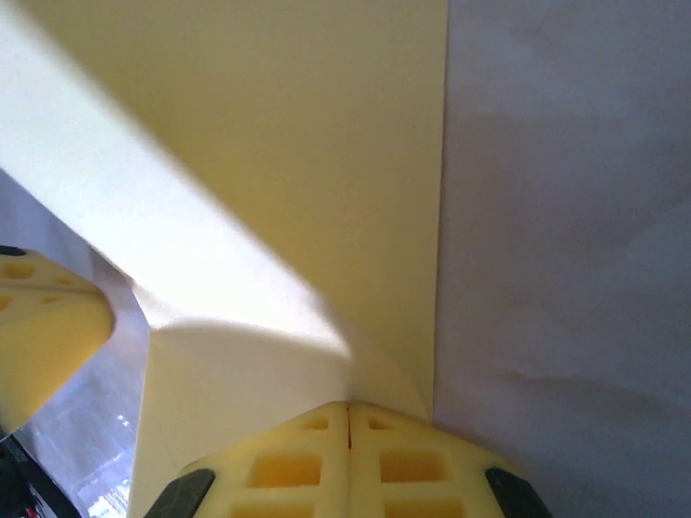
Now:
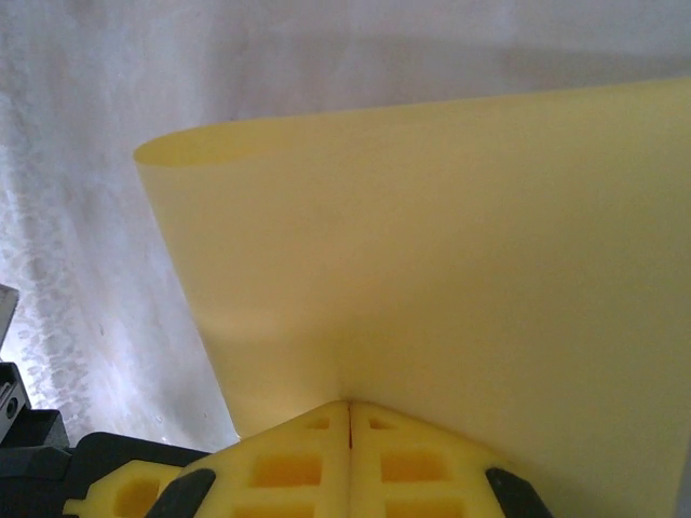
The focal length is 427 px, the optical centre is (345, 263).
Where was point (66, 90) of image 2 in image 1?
out of view
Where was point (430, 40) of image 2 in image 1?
out of view
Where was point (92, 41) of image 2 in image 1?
out of view
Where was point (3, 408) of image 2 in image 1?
out of view
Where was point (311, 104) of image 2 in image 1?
out of view
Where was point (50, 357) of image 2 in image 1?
out of view
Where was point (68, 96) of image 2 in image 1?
out of view
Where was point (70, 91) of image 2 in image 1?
out of view
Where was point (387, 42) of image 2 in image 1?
out of view
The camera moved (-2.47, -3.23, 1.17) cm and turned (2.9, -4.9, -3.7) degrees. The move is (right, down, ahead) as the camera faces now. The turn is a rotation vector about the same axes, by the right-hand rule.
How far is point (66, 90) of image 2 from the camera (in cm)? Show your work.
In image 1: out of view, so can't triangulate
Estimated depth ≈ 16.5 cm
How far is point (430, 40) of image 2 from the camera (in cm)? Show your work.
In image 1: out of view, so can't triangulate
Estimated depth ≈ 6.3 cm
